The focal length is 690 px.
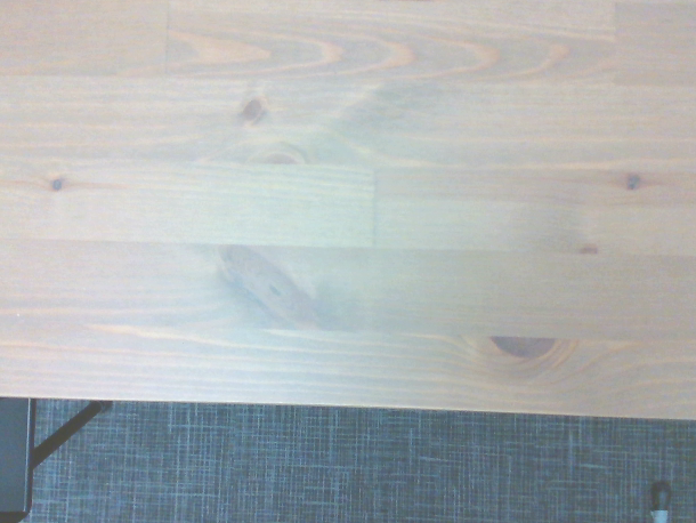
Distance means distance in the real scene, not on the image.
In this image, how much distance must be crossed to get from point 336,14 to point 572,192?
16.5 centimetres

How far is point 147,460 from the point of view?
1.14 m

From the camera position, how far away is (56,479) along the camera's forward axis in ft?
3.75

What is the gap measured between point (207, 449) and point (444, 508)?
396 millimetres

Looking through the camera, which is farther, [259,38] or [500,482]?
[500,482]

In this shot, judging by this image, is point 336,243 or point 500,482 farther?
point 500,482

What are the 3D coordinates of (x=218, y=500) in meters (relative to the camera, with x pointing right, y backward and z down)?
(-0.210, -1.127, 0.389)

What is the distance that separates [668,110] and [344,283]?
0.20 meters

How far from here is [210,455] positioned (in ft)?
3.71

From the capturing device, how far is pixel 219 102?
39.2 centimetres

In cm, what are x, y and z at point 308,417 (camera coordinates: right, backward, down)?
(-6.4, -112.9, 25.5)

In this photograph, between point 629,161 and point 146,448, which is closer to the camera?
point 629,161

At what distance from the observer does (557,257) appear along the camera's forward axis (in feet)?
1.24

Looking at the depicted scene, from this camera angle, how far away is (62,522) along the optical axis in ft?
3.74

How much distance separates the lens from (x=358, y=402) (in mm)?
377

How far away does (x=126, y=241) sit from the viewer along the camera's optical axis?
390 mm

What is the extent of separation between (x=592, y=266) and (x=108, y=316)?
26.8 centimetres

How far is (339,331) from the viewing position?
1.249 feet

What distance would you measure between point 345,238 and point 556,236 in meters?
0.12

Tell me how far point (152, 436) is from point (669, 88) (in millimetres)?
981

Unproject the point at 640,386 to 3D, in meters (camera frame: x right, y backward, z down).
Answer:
(0.156, -0.371, 0.067)
